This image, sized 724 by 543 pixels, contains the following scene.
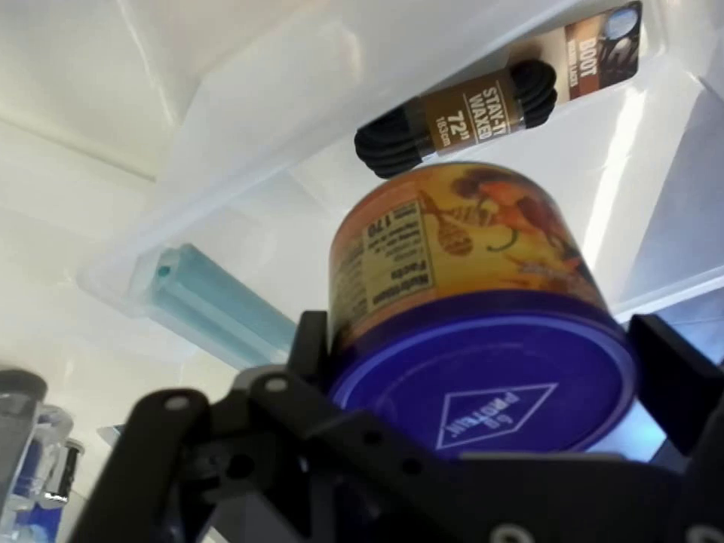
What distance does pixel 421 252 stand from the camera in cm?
14.3

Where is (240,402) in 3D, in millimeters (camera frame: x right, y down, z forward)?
(-25, 27, 116)

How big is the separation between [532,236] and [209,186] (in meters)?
0.097

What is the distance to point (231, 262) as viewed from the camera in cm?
38.1

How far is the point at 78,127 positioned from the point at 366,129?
0.517 ft

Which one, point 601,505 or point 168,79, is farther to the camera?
point 168,79

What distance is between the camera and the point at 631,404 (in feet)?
0.481

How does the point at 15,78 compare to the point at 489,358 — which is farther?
the point at 15,78

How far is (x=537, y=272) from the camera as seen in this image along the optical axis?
5.27 inches

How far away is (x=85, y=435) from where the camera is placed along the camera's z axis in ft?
1.864

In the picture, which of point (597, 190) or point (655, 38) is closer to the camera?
point (655, 38)

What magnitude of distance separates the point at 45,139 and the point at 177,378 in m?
0.252

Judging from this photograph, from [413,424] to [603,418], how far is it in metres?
0.053

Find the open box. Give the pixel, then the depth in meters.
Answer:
(238,169), 0.169 meters

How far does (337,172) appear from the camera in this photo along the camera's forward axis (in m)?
0.328

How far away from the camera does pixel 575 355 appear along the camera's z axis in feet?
0.446

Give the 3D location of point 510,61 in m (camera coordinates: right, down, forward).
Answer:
(0.072, -0.102, 0.268)

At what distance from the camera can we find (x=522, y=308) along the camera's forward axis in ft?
0.409
